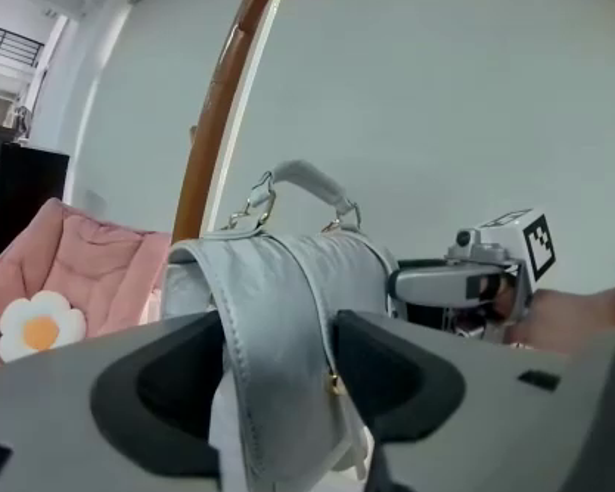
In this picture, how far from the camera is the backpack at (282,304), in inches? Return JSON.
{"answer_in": 3.7}

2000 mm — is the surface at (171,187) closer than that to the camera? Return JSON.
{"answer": true}

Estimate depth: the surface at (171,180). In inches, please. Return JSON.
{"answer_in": 33.6}

